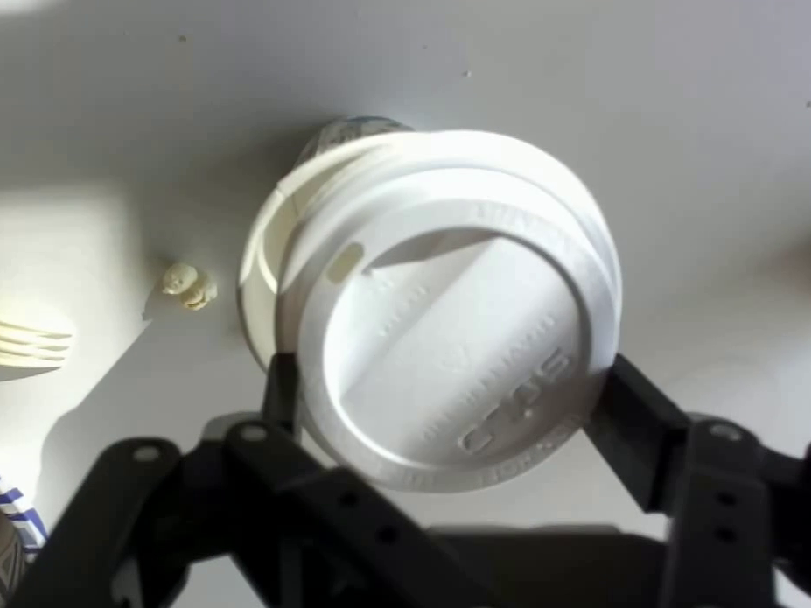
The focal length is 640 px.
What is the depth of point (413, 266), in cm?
14.8
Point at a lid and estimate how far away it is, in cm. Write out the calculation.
Pixel: (449, 298)
Edge pixels: (284, 269), (602, 383)
Span in pixels = √((602 − 284)² + (383 − 269)²) = 338 px
True span ≈ 8.1 cm
Depth = focal length × true span ÷ span in pixels = 640 × 8.1 ÷ 338 = 15.3 cm
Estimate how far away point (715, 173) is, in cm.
28.2
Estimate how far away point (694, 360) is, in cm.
32.8
